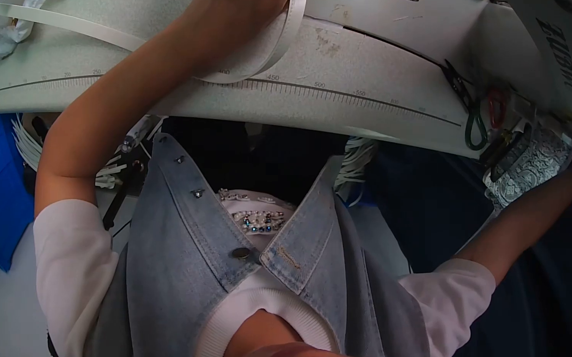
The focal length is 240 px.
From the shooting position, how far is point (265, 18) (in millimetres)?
142

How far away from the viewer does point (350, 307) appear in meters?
0.191

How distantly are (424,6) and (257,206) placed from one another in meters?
0.317

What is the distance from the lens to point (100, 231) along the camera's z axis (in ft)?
0.539

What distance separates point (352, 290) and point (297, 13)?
25.5 centimetres

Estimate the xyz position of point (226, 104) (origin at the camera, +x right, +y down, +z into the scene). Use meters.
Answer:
(-0.062, -0.077, 0.231)

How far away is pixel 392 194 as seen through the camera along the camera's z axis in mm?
926

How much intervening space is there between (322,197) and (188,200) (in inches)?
5.89

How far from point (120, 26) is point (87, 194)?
191 millimetres

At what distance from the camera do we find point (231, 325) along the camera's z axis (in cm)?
17.1

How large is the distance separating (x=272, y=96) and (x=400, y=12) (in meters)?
0.174

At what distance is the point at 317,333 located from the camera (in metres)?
0.172

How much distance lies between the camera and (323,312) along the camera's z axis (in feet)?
0.584

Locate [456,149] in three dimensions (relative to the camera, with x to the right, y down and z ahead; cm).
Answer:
(29.1, -4.3, 32.1)

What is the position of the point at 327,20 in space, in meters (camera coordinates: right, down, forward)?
(0.042, -0.153, 0.188)

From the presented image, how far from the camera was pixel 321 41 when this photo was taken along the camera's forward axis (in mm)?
202

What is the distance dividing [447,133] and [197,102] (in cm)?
35.2

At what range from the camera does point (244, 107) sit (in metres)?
0.236
